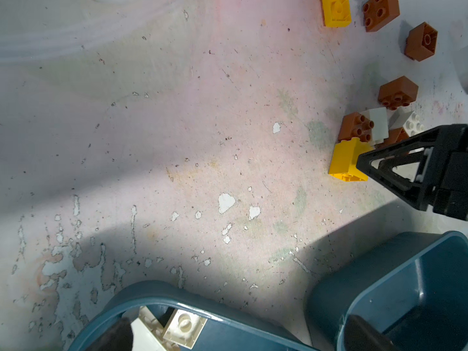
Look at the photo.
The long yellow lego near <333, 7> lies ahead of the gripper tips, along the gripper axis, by 26.6 centimeters.
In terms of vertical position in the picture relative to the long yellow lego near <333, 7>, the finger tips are further down.
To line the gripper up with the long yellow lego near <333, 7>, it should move 11.8 centimeters right and 16.3 centimeters up.
